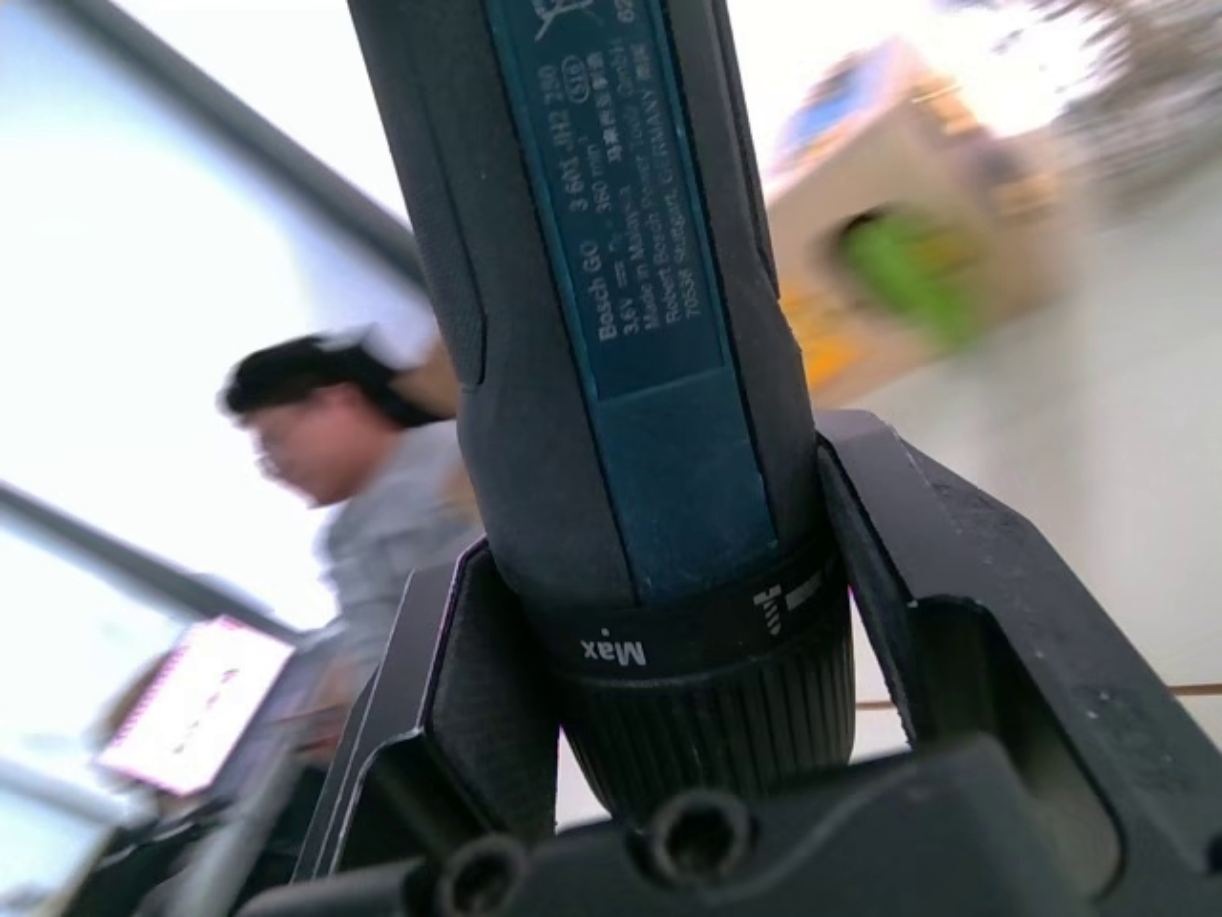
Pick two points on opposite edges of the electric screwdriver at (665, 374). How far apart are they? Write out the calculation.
Real span: about 3.2 cm
Edge pixels: (458, 419), (794, 347)
Span in the image = sqrt((794 - 458)^2 + (419 - 347)^2) = 344 px
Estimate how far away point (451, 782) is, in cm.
6.1
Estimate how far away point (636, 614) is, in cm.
7.1
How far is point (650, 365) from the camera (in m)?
0.06
